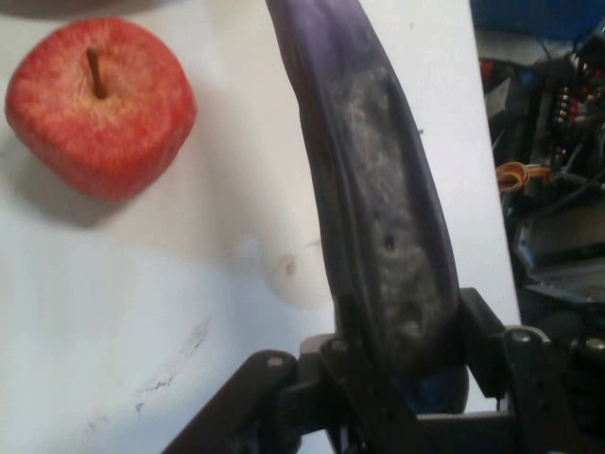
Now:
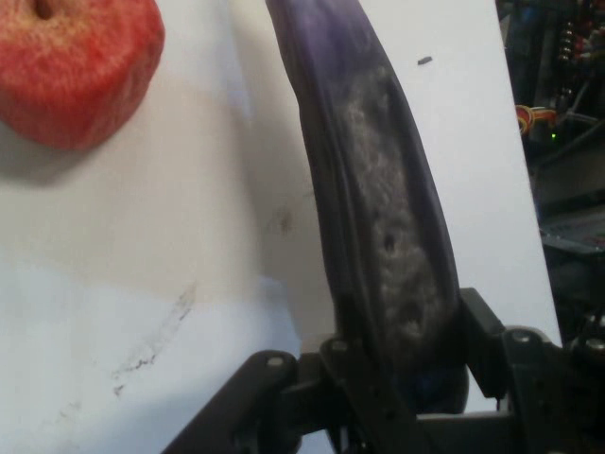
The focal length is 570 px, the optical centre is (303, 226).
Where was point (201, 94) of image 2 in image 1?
[223, 155]
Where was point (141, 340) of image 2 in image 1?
[160, 364]
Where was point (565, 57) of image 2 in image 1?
[561, 119]
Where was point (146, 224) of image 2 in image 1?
[171, 265]
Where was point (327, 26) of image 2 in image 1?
moved
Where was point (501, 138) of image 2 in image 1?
[481, 201]
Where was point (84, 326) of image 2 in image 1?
[113, 350]
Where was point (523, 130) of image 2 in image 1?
[518, 185]
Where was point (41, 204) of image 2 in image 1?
[84, 245]
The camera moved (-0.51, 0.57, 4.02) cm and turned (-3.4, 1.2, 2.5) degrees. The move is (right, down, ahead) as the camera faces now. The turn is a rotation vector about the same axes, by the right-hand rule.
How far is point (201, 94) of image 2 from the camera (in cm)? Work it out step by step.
In image 1: (223, 155)
Lens distortion: small
With the camera's turn undone = (223, 155) rotated by (3.4, -1.2, -2.5) degrees = (206, 124)
Shift in y = 124 - 94 = 30 px
Pixels from centre = 124 - 226 = -102 px
Depth = (focal length · move down - pixels from centre · move ahead) / shift = (570 · 0.57 - (-102) · 4.02) / 30 = (324.9 - (-410.04)) / 30 = 734.94 / 30 = 24.5 cm
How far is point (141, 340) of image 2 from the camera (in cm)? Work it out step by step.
In image 1: (160, 364)
Lens distortion: small
With the camera's turn undone = (160, 364) rotated by (3.4, -1.2, -2.5) degrees = (155, 336)
Shift in x = 155 - 141 = 14 px
Pixels from centre = 155 - 303 = -148 px
Depth = (focal length · move right - pixels from centre · move ahead) / shift = (570 · (-0.51) - (-148) · 4.02) / 14 = (-290.7 - (-594.96)) / 14 = 304.26 / 14 = 21.7 cm
